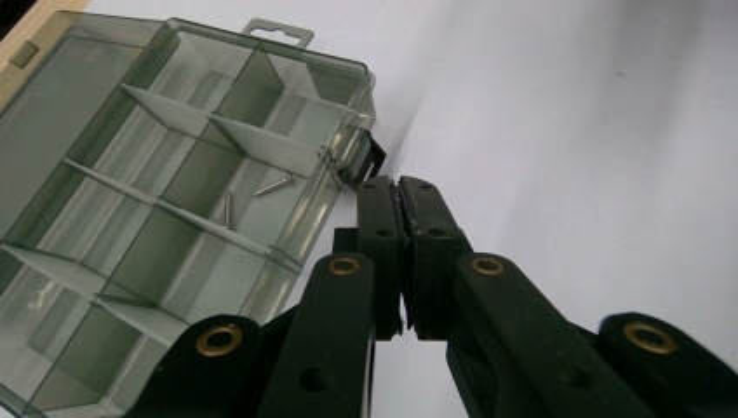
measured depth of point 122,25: 0.248 m
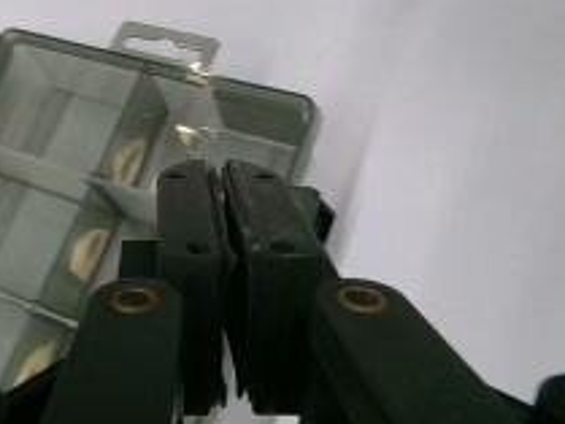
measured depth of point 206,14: 0.264 m
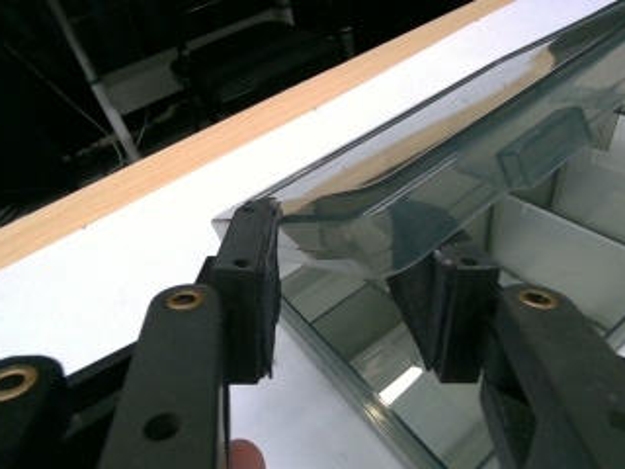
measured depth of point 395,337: 0.179 m
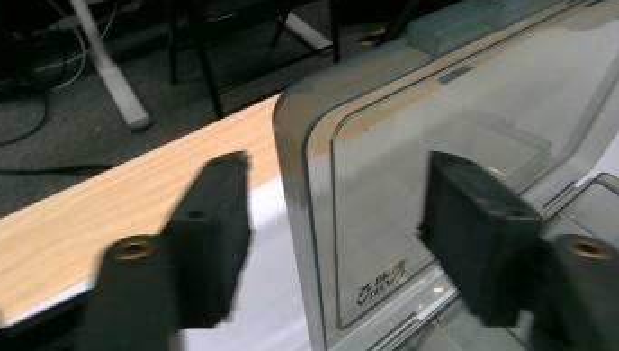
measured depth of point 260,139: 0.330 m
